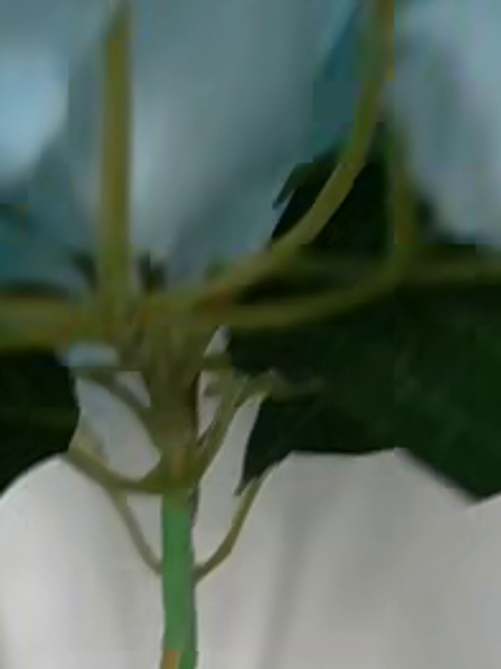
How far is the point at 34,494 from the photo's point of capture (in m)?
0.241

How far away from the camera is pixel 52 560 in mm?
241

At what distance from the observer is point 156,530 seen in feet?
0.759

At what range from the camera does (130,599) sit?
0.771 feet

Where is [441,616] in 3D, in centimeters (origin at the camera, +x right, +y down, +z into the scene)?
(4.1, 6.1, 21.2)

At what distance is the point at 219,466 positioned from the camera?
22.5cm

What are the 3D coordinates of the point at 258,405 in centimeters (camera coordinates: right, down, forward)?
(0.2, 1.6, 22.0)

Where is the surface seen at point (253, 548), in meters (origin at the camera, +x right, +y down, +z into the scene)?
(0.001, 0.049, 0.224)

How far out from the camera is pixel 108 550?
236mm

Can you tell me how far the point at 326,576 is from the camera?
0.220m

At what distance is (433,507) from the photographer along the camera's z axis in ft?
0.693

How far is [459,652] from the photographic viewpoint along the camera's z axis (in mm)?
212
